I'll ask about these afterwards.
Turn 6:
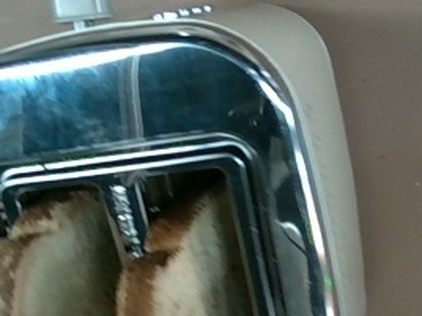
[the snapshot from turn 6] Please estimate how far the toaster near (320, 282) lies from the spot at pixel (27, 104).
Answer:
About 13.3 centimeters.
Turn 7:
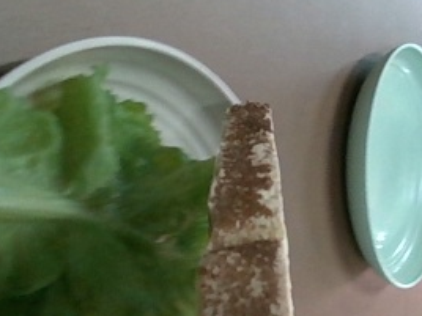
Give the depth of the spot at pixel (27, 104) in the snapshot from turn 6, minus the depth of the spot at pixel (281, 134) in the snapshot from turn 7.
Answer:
-12.8 centimeters.
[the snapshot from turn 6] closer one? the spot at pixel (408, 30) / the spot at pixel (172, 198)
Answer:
The spot at pixel (172, 198).
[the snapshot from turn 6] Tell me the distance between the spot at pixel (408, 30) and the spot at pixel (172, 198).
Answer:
About 20.4 centimeters.
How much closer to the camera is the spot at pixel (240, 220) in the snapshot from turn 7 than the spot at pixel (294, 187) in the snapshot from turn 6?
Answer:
8.0 centimeters.
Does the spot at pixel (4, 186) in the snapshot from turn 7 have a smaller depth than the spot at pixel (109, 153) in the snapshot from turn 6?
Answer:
Yes.
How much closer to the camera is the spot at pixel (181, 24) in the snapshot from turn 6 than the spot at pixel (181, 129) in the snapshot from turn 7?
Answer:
5.6 centimeters.
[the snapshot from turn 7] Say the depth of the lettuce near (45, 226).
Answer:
About 19.0 centimeters.
